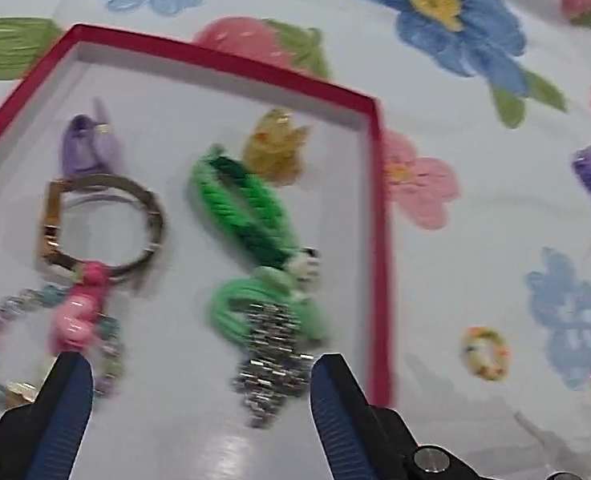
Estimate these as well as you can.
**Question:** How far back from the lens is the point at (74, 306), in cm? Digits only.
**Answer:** 18.2

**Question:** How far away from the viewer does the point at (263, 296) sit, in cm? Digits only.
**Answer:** 22.2

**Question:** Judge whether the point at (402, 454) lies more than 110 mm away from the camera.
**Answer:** no

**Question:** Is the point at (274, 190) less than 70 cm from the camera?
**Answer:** yes

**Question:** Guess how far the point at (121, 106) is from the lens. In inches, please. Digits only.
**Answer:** 11.0

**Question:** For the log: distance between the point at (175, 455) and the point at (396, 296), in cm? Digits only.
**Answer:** 14.1

